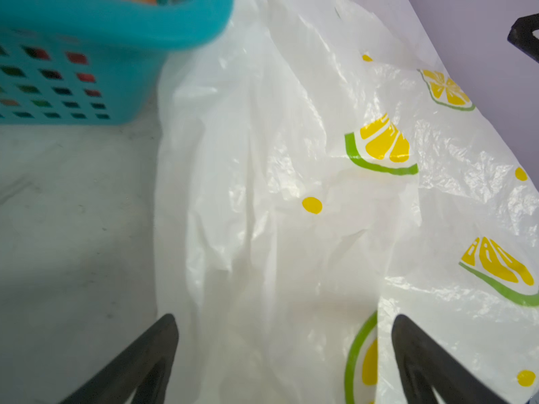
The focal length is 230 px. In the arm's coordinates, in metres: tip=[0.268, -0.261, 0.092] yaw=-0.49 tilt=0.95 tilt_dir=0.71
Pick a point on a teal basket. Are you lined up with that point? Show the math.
Teal basket: pixel (67, 61)
Going straight down, the gripper lands at: (236, 319)
Gap right in the image ≈ -0.094 m
Gap up in the image ≈ 0.089 m
Image right, in the arm's axes = (cos(yaw), sin(yaw)) = (cos(-0.49), sin(-0.49)) = (0.882, -0.471)
Image up, in the arm's axes = (-sin(yaw), cos(yaw)) = (0.471, 0.882)
Move = gap right × image right + gap up × image up = -0.094 × (0.882, -0.471) + 0.089 × (0.471, 0.882) = (-0.041, 0.123) m
Target = tip + move = (0.268, -0.261) + (-0.041, 0.123) = (0.227, -0.138) m
Distance to move = √((-0.041)² + 0.123²) = 0.130 m
Lined up (within 0.02 m)? 0.130 ≥ 0.02, so no
